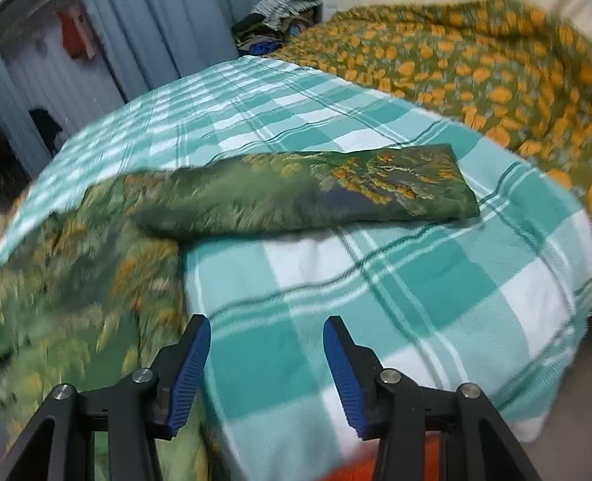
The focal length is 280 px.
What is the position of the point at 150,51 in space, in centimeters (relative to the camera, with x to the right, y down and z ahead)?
(-112.2, -154.9, 171.3)

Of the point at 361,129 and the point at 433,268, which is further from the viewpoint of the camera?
the point at 361,129

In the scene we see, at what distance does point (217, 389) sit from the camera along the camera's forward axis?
19.2 centimetres

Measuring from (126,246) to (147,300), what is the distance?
0.391 feet

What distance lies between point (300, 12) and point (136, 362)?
241.5 centimetres

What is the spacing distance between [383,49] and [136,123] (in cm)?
90.6

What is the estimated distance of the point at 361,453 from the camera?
144mm

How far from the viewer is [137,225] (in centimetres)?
33.8

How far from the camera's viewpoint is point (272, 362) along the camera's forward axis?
0.662ft

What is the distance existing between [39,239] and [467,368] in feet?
2.331

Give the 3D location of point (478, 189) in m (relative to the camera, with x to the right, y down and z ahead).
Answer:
(0.219, -0.061, 0.286)

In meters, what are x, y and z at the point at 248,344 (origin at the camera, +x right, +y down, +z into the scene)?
(-0.037, 0.083, 0.214)

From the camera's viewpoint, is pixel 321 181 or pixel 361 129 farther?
pixel 361 129

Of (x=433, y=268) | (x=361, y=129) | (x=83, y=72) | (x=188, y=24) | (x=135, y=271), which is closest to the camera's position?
(x=433, y=268)

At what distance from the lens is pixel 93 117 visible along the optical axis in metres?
2.841

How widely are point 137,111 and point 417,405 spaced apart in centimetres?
144.6

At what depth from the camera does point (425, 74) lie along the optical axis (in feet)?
1.757

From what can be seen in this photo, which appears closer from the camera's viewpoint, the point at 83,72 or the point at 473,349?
the point at 473,349

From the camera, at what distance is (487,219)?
9.91 inches

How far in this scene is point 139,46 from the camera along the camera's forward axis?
1.645 m

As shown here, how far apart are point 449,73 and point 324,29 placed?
872 millimetres

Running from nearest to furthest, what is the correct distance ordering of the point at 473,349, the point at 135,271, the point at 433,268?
the point at 473,349, the point at 433,268, the point at 135,271

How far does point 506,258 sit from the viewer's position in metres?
0.216
